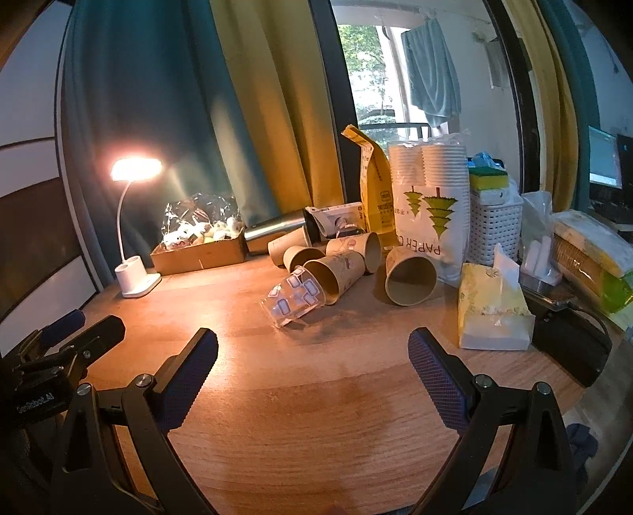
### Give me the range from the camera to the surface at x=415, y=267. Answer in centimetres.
33.6

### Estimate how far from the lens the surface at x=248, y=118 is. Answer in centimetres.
46.0

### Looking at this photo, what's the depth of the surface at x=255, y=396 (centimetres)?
22.8

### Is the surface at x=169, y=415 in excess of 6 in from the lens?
no

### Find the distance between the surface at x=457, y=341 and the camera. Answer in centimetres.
23.7

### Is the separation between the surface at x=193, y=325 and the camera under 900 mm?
yes

